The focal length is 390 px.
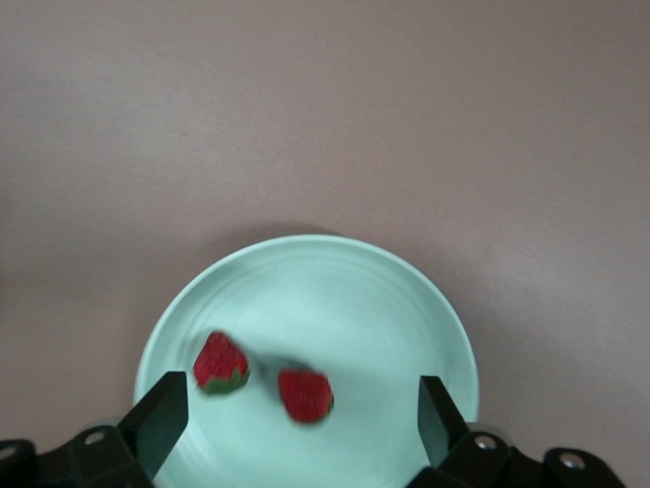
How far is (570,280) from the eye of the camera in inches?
10.36

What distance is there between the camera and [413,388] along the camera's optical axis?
25.4 cm

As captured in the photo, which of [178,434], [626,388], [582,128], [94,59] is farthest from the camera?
[626,388]

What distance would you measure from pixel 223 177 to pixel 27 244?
0.123 m

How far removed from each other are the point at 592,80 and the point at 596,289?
13.7 cm

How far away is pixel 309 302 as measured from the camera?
0.244 meters

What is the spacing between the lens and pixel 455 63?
9.54 inches

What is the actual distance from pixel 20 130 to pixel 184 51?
105mm

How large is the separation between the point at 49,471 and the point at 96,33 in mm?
227

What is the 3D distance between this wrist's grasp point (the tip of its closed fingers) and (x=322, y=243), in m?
0.091

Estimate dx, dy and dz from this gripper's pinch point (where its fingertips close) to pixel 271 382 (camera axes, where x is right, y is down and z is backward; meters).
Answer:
(-0.025, 0.022, -0.084)

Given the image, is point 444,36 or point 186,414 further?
point 444,36

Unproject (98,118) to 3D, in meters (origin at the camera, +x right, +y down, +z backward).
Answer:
(-0.135, -0.076, -0.229)

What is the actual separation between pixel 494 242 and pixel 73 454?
240mm

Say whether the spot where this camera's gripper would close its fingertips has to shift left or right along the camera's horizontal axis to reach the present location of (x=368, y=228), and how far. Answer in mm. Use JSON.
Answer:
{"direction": "right", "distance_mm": 35}

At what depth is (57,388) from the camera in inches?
9.55

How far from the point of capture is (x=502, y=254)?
25.7 centimetres

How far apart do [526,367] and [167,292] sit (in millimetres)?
242

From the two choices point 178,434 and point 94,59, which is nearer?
point 178,434

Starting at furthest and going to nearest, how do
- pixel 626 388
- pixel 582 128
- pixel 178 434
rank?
pixel 626 388
pixel 582 128
pixel 178 434

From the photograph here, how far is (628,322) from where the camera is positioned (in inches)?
10.62

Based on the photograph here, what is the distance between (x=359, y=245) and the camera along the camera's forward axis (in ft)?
0.740

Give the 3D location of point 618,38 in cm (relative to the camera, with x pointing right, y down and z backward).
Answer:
(18.4, -13.4, -24.9)

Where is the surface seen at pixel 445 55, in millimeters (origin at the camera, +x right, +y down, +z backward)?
(72, -119, -241)

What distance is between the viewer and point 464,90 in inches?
9.63

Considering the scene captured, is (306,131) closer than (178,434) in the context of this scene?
No

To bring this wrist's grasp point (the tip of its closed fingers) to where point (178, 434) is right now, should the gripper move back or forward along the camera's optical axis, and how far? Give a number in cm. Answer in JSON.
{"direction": "back", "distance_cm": 2.1}
